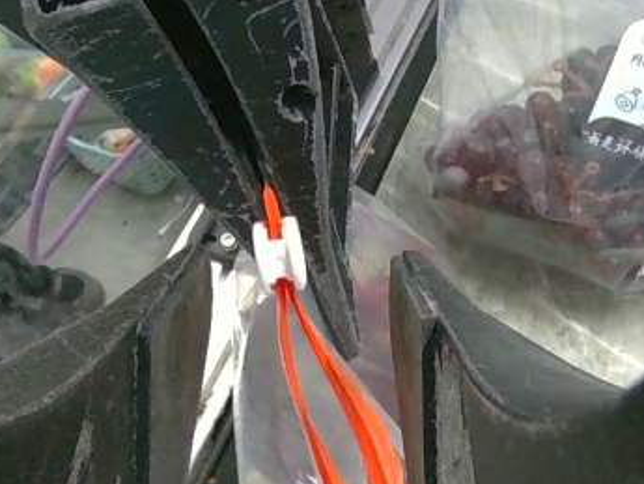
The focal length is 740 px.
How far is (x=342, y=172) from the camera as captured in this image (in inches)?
8.25

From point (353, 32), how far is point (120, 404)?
0.458ft

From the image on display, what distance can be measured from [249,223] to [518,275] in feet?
1.059

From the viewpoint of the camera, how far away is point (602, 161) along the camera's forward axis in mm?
375

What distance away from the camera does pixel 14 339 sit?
0.510 meters

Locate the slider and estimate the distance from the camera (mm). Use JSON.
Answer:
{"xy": [282, 255], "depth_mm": 158}

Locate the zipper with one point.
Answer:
(335,456)

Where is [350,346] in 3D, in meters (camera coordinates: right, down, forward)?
(0.008, 0.028, 0.201)

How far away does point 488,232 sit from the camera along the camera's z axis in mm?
440

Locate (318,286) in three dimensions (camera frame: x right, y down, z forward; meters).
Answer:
(-0.001, 0.011, 0.187)

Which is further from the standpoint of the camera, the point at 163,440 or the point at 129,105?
the point at 129,105

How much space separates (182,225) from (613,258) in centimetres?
29.0

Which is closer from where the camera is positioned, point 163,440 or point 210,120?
point 163,440

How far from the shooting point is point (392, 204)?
0.508 metres

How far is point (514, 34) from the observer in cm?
38.4

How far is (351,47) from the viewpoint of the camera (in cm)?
20.1

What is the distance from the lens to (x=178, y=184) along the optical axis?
54.9cm

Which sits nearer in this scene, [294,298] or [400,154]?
[294,298]

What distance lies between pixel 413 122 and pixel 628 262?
0.653 ft
